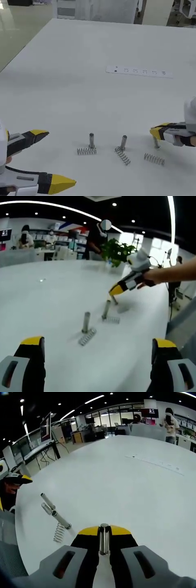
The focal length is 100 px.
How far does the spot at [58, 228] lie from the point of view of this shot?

It's about 152.7 inches away.

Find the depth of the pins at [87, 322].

It's about 8.3 inches away.

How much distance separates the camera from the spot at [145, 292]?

That's 22.3 inches.

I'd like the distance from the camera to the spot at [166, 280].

It's about 11.2 inches away.

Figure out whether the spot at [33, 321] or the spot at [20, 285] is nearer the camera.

The spot at [33, 321] is in front.

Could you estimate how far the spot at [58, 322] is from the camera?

9.1 inches, roughly.

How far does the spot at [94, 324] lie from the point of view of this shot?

It's about 10.0 inches away.

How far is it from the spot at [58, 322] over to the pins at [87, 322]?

The distance is about 3.2 inches.

